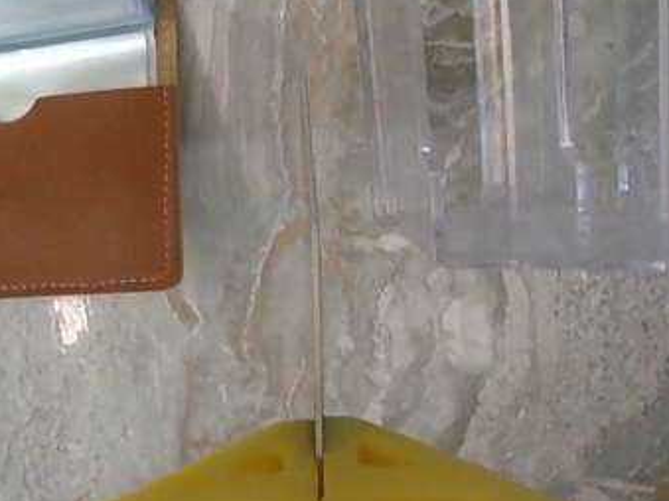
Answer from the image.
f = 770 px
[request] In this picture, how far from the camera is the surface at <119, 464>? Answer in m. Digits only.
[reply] 0.270
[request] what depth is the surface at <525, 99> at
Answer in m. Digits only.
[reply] 0.216
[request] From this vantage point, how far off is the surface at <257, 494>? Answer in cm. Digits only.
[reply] 7.5
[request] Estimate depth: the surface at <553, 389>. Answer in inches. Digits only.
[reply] 9.6
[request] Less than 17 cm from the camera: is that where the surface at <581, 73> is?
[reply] No.
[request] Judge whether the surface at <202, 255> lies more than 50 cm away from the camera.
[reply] No.
